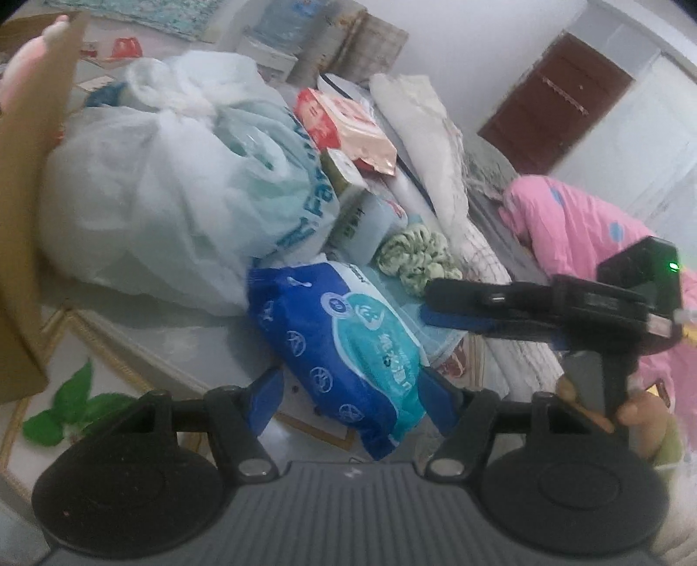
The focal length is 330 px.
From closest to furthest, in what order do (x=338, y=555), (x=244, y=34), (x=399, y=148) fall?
(x=338, y=555)
(x=399, y=148)
(x=244, y=34)

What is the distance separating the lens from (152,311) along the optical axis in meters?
0.177

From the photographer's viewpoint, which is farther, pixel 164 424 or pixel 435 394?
pixel 435 394

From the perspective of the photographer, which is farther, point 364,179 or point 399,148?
point 399,148

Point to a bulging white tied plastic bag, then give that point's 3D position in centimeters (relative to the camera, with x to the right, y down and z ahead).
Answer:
(166, 196), at (-9.4, -5.1, 14.0)

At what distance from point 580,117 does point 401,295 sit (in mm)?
2859

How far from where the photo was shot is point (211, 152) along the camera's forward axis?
148 millimetres

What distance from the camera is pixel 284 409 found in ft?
0.626

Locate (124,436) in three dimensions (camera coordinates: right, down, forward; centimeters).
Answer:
(-5.6, 3.5, 6.1)

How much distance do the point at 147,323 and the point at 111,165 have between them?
96 millimetres

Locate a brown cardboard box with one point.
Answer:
(22, 218)

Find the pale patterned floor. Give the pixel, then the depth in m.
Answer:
[144, 348], 0.160 m

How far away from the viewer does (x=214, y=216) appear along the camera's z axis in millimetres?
152

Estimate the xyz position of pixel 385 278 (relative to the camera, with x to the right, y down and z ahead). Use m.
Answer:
(0.032, -0.018, 0.307)

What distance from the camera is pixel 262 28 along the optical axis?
116.0 centimetres

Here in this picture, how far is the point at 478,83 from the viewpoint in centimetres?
210.3

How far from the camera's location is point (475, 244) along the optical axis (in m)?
0.384

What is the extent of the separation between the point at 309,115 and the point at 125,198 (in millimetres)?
373

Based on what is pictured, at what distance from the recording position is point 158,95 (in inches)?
5.85

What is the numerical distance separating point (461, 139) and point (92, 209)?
50.5 cm
